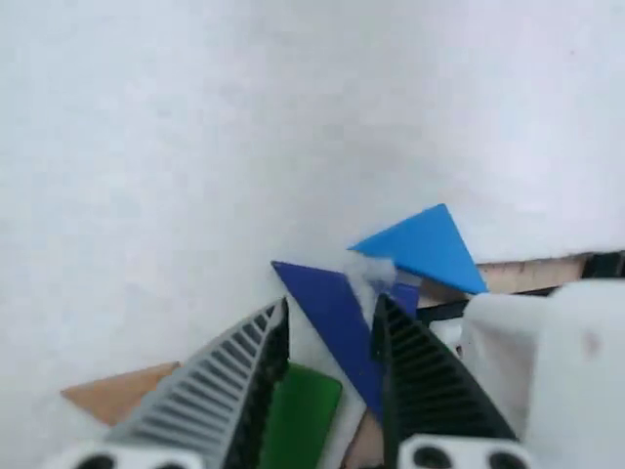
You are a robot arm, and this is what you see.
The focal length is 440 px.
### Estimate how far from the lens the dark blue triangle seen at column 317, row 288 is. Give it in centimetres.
14.7 centimetres

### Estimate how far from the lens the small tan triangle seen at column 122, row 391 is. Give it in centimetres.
14.6 centimetres

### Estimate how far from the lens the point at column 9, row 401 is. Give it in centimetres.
14.9 centimetres

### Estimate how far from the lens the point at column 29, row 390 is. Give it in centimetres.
15.0 centimetres

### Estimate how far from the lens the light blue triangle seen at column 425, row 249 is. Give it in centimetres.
14.7 centimetres

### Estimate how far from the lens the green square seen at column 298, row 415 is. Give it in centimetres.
14.4 centimetres

